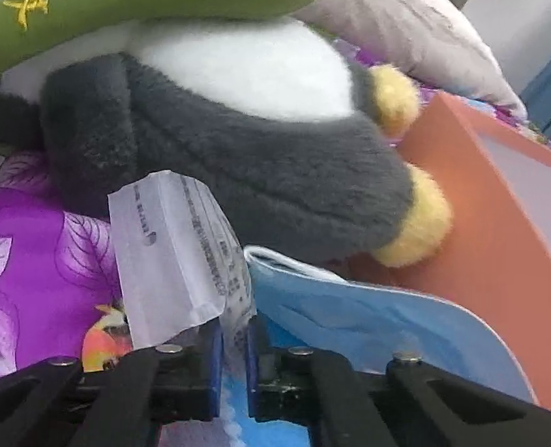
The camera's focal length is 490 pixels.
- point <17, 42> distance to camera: 15.9 cm
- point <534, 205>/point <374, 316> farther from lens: Point <534, 205>
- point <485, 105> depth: 71.1 cm
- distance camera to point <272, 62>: 22.6 cm
